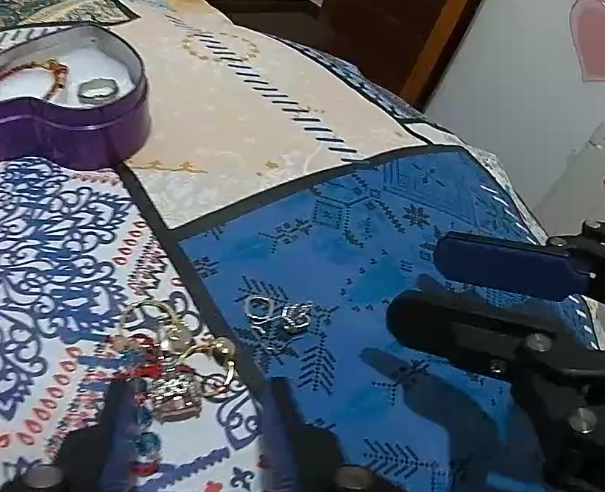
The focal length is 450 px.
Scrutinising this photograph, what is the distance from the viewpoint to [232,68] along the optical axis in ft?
0.904

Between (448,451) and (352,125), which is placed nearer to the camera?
(448,451)

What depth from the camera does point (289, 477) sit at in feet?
0.270

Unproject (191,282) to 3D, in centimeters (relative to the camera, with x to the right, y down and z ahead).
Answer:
(-4.1, 1.3, 16.3)

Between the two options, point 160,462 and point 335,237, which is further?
point 335,237

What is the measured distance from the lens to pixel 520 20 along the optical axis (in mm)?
949

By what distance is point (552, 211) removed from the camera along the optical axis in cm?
80.3

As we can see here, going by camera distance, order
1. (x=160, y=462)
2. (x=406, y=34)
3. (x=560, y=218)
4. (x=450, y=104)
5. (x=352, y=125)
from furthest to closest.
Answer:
1. (x=406, y=34)
2. (x=450, y=104)
3. (x=560, y=218)
4. (x=352, y=125)
5. (x=160, y=462)

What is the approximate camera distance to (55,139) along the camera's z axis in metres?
0.179

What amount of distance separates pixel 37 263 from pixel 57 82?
0.349 feet

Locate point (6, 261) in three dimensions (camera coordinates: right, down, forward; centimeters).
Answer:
(-11.2, 0.5, 14.7)

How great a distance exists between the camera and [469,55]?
1093mm

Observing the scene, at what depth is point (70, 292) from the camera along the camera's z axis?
146 mm

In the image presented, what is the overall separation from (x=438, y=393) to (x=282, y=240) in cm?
8.6

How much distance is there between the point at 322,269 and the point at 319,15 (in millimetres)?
2255

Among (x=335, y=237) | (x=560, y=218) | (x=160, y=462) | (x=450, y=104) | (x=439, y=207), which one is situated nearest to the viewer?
(x=160, y=462)

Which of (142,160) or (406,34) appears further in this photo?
(406,34)

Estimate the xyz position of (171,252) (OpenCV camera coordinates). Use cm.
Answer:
(-5.0, 0.2, 17.0)

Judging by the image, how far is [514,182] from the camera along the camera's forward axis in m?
1.136

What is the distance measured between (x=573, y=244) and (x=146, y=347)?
0.158 m

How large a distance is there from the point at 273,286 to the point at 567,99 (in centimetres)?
108.9

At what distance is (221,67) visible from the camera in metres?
0.274

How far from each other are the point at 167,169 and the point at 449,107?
1172mm
